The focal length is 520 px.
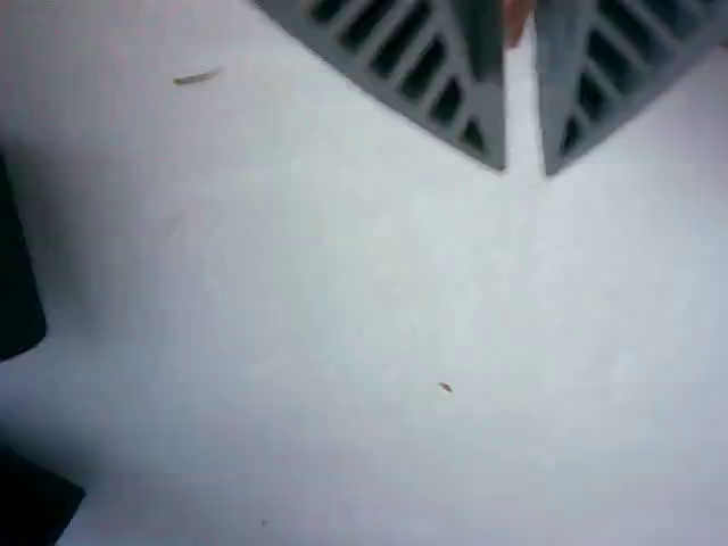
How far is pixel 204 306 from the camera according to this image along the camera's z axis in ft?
0.703

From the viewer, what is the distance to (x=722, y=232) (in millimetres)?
228

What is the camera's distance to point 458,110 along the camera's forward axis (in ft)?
0.261

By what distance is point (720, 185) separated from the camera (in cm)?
23.3

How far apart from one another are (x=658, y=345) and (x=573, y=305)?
0.128 feet

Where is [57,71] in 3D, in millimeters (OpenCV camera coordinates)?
(-122, -81, 216)

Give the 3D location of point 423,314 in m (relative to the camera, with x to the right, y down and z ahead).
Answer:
(0.030, 0.020, 0.218)

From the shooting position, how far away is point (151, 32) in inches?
8.85

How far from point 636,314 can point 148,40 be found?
239 mm

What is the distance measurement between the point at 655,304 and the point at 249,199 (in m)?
0.178

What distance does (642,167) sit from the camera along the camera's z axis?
0.761 ft

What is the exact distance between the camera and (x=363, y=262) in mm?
218

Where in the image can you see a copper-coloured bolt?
[518,17]

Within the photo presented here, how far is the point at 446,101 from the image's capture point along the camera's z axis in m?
0.082

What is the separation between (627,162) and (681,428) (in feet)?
0.382
